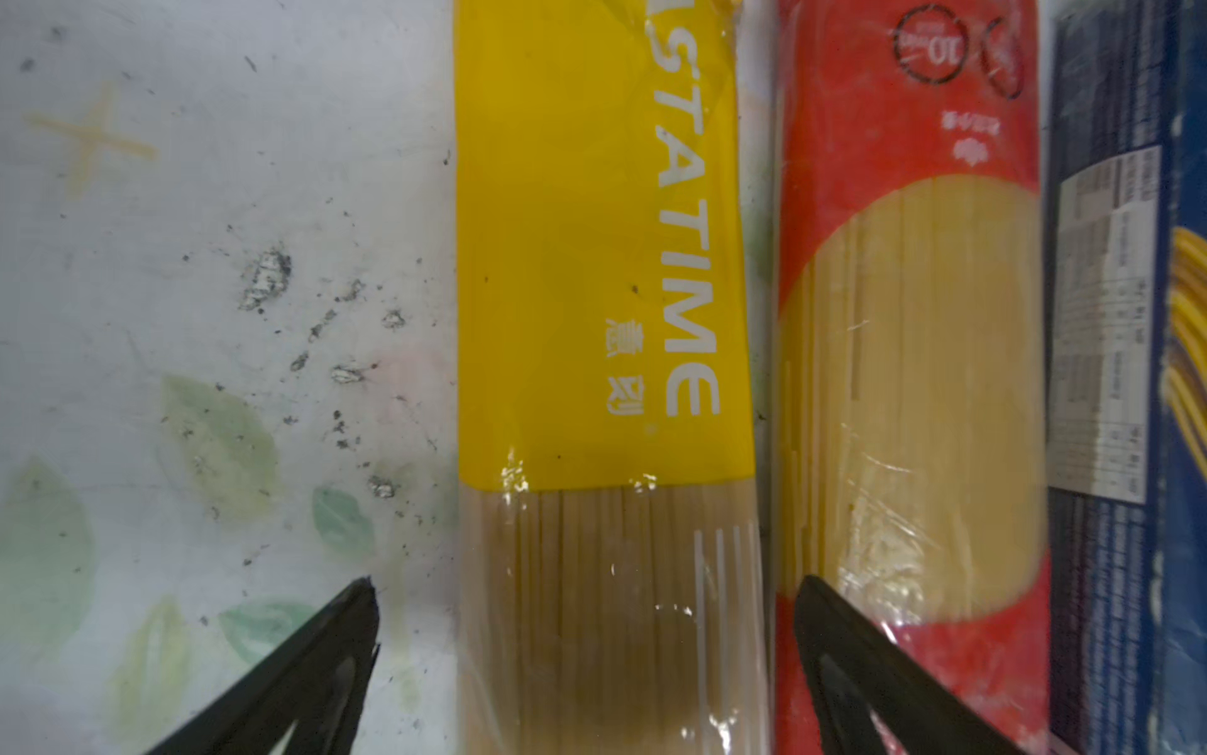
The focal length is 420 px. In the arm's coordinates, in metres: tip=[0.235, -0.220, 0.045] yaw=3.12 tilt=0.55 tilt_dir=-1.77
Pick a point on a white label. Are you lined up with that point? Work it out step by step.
White label: at (1083, 462)
Spot straight below the gripper: (589, 595)
Offset right in the picture ~ 0.155 m
Offset up in the picture ~ 0.024 m
Picture right, in the arm's axes = (cos(yaw), sin(yaw)) = (cos(3.12), sin(3.12)) = (-1.000, 0.022)
Picture up, in the arm's axes = (-sin(yaw), cos(yaw)) = (-0.022, -1.000)
Move = offset right * picture right + offset up * picture up = 0.155 * (-1.000, 0.022) + 0.024 * (-0.022, -1.000) = (-0.156, -0.021) m
Target = tip + move = (0.235, -0.220) + (-0.156, -0.021) = (0.079, -0.241) m
Distance to move = sqrt((-0.156)**2 + (-0.021)**2) = 0.157 m
Lined up (within 0.02 m)? 0.157 >= 0.02, so no
